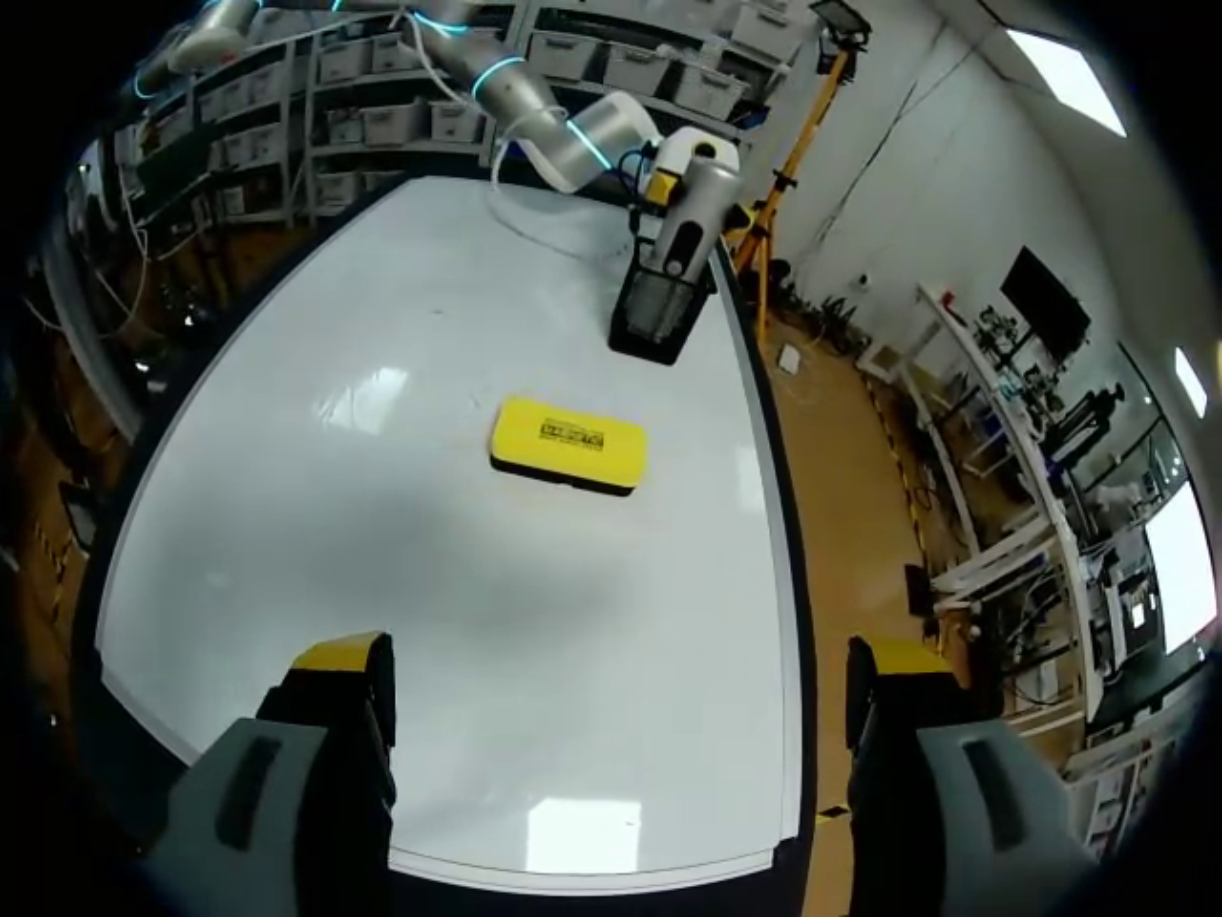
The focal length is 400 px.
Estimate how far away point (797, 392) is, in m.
1.836
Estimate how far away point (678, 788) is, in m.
0.192
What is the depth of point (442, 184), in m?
0.544
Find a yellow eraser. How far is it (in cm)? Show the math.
Pixel: (541, 440)
Edges: (495, 430), (645, 463)
Apparent size = √((645 − 495)² + (463 − 430)²) = 154 px
Physical size ≈ 10.9 cm
Distance = focal length × physical size ÷ apparent size = 400 × 10.9 ÷ 154 = 28.3 cm
